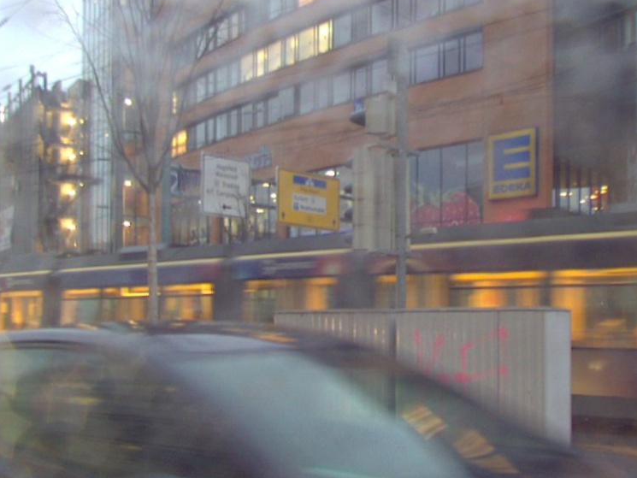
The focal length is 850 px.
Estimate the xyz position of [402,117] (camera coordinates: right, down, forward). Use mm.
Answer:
(889, -1252, 9295)

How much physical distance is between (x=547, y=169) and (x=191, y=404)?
37.3 meters

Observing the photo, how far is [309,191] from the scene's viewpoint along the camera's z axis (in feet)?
112

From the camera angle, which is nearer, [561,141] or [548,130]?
[548,130]

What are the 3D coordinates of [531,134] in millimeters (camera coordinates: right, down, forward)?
(9697, -4569, 39589)

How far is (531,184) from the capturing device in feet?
129

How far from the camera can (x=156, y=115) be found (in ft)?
27.4

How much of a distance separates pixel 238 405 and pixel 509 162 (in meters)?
37.4

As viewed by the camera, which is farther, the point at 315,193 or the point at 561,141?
the point at 561,141

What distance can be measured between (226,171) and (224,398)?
2700 cm

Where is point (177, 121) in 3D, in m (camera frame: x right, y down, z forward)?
(-1.39, -1.11, 8.46)

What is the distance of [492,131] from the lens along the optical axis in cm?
4128

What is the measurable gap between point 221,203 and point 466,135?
1622 centimetres

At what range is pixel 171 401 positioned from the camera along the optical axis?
13.1 ft

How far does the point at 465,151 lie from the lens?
42336 millimetres

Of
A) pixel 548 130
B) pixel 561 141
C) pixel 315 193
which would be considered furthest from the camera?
pixel 561 141

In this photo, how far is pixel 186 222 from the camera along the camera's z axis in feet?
203

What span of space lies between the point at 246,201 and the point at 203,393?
90.2ft

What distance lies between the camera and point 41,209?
77.1m

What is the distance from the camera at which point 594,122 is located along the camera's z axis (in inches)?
1616

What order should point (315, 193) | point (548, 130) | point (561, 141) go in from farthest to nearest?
point (561, 141) → point (548, 130) → point (315, 193)

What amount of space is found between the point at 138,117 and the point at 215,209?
2225cm
